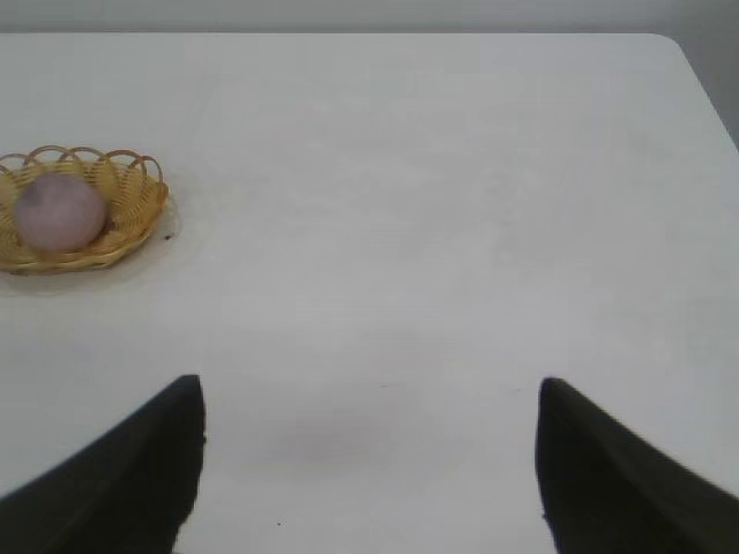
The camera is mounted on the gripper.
<question>The spot at column 60, row 211: more than 17 centimeters from the lens or not? Write 1 for yes and 0 for no.</question>
<answer>1</answer>
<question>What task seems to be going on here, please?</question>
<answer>The gripper seems to be putting a round object into a basket or taking it out, though the photo doesn't show which.</answer>
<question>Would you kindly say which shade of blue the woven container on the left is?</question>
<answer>It actually isn't blue; it is a golden yellow colour.</answer>
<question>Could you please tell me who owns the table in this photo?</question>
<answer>Sorry, the photo can't show that.</answer>
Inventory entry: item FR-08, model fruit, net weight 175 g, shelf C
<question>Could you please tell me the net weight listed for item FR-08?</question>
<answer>175 g</answer>
<question>The spot at pixel column 655, row 424 and the basket at column 137, row 208: which is further from the camera?</question>
<answer>The basket at column 137, row 208</answer>
